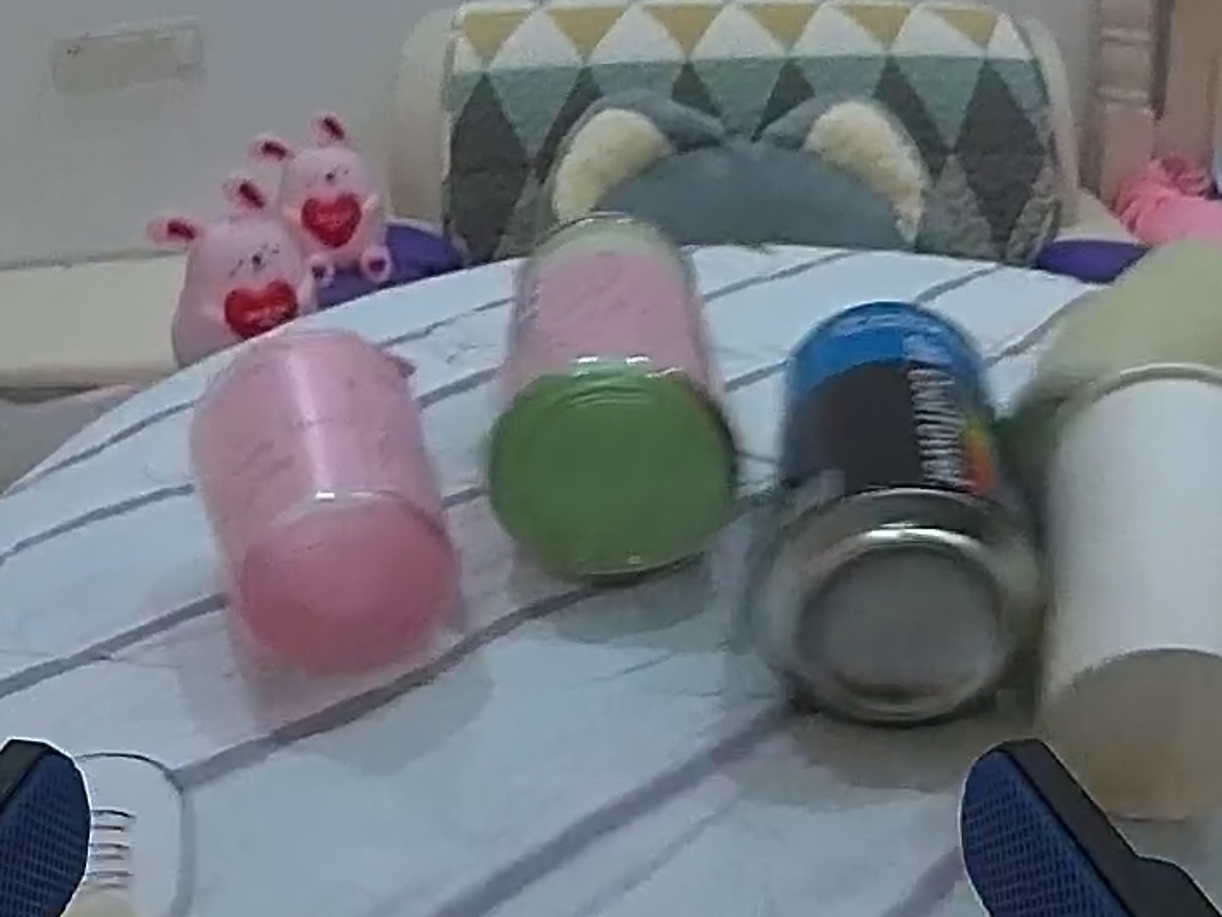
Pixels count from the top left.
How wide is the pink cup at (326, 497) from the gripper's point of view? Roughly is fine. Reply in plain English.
The real width of the pink cup at (326, 497) is roughly 5 cm.
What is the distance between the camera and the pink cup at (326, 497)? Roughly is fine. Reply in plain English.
Along the camera's viewing axis, the pink cup at (326, 497) is 24 cm out.
